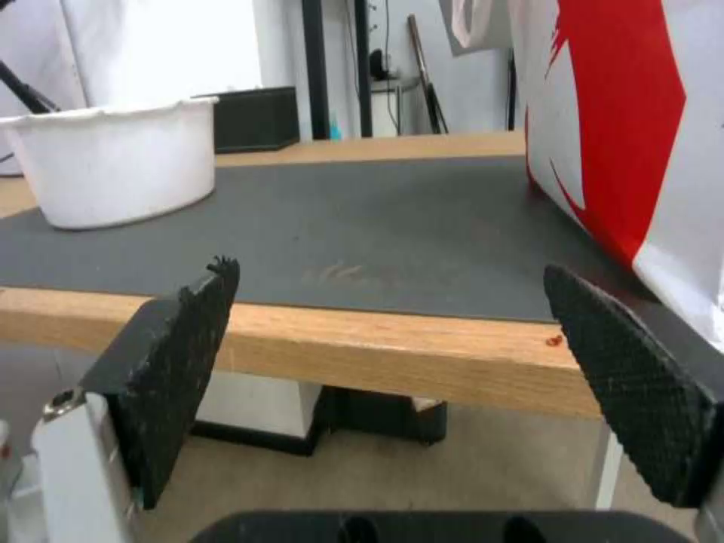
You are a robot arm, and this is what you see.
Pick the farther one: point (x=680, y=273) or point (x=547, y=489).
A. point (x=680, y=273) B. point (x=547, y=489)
B

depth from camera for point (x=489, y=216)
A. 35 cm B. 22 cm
A

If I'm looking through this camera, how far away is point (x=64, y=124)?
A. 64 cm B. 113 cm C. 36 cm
C

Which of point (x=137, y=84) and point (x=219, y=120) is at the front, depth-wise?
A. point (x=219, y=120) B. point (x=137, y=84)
A

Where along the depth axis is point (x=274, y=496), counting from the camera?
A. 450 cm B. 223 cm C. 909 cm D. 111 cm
D

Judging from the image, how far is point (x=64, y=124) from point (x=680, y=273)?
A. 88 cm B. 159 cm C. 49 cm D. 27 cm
C

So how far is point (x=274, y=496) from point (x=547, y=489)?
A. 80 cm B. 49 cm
A

